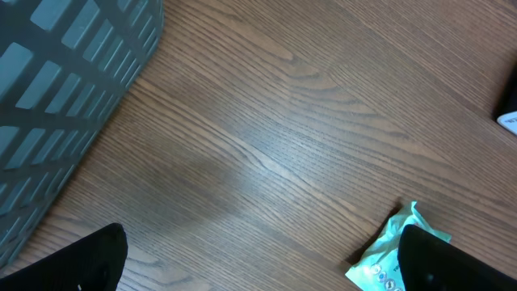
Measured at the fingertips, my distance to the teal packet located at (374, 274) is 27.5 cm.
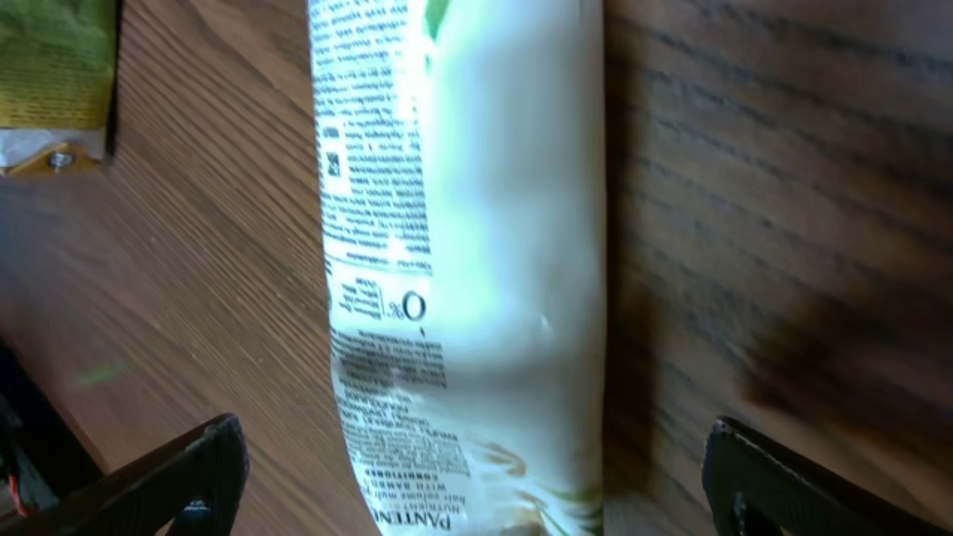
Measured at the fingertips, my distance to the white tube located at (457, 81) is 6.7 cm.
